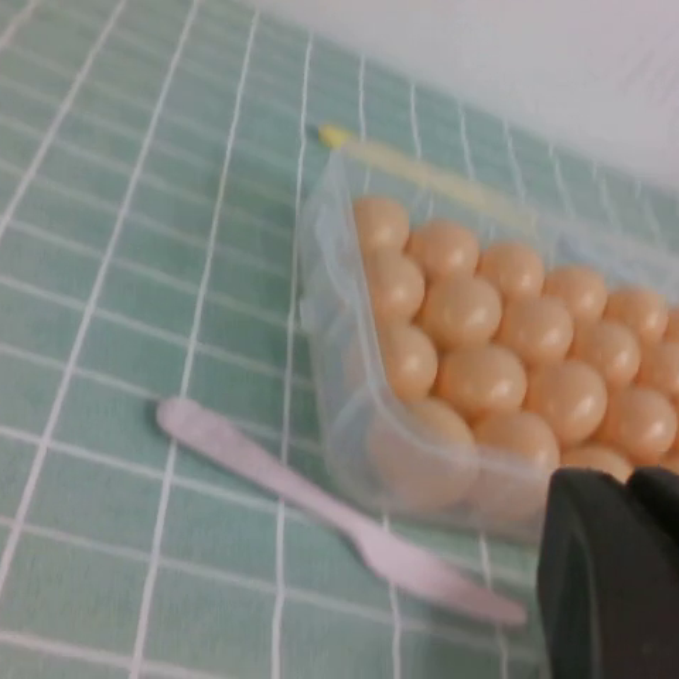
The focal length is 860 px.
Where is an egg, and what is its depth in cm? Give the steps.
Location: (460, 314)
Opposite edges: (417, 318), (501, 306)
Size in the image = sqrt((501 - 417)^2 + (318 - 306)^2) = 85 px
Physical size: about 4.3 cm
Depth = focal length * physical size / size in the image = 860 * 4.3 / 85 = 43.5 cm
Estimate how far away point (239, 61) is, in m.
0.65
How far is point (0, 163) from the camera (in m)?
0.43
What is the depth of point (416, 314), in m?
0.44
